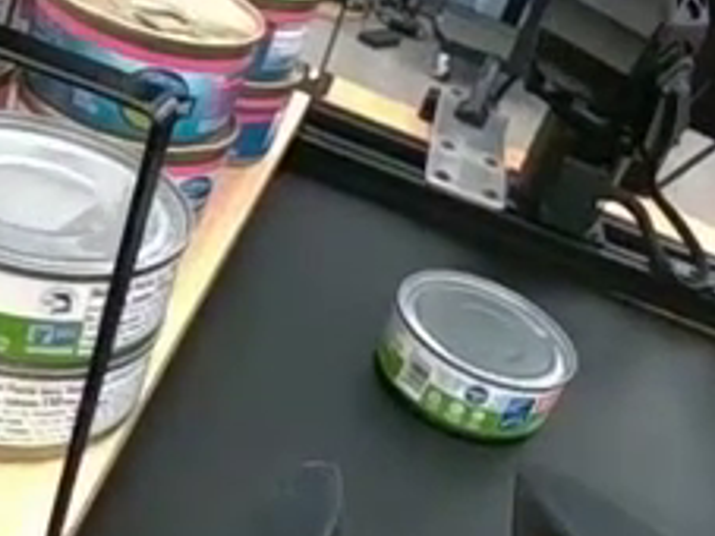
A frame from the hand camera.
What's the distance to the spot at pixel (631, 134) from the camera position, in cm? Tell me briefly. The distance between the lens and the spot at pixel (631, 134) is 60.1 cm.
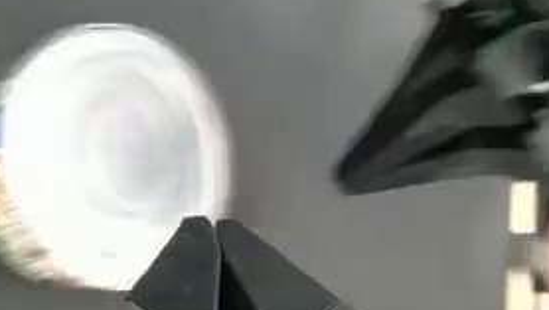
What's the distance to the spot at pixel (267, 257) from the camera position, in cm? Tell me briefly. The distance between the lens and the spot at pixel (267, 257) is 9.0 cm.
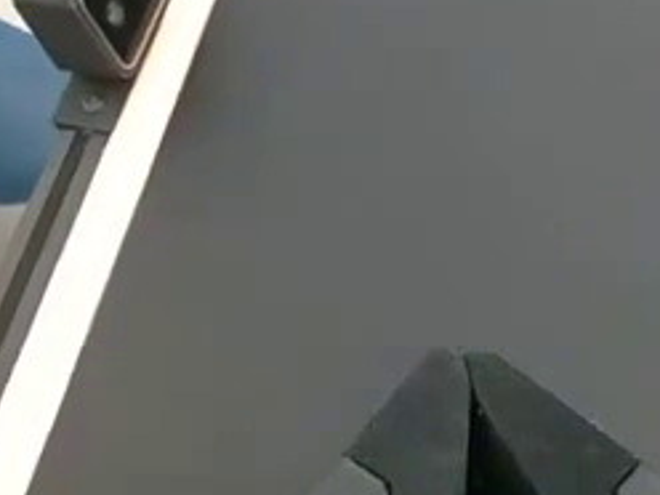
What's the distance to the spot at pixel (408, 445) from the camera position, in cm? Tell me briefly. The distance between the lens and the spot at pixel (408, 445) is 7.7 cm.
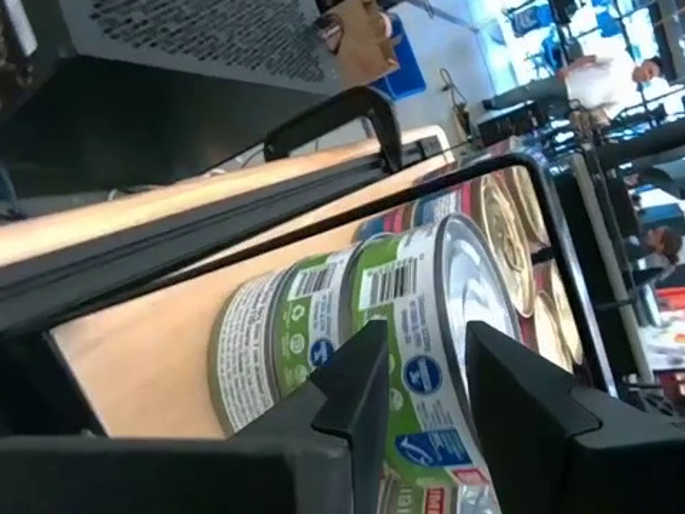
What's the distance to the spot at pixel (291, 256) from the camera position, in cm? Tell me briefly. The distance between the lens and the spot at pixel (291, 256) is 23.4 cm.
